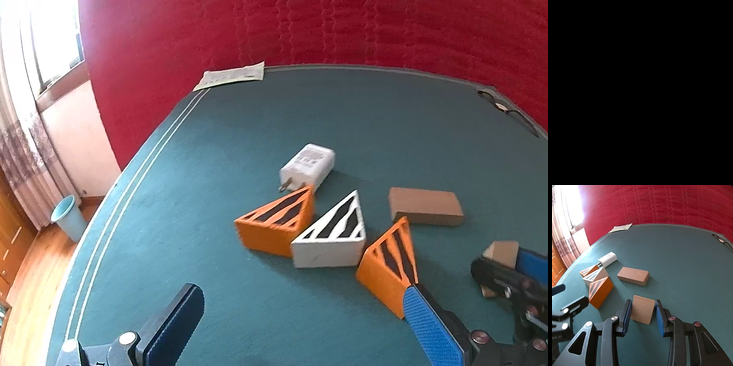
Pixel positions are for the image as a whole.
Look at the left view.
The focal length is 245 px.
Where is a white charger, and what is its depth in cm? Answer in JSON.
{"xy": [308, 167], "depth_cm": 18.9}
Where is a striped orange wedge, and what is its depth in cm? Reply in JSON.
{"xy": [389, 273], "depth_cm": 12.0}
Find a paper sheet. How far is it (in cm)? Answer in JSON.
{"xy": [230, 76], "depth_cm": 42.7}
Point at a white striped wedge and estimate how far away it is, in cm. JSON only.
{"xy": [329, 237], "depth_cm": 13.5}
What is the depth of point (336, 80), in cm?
39.3
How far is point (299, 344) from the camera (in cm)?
12.3
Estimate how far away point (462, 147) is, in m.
0.250
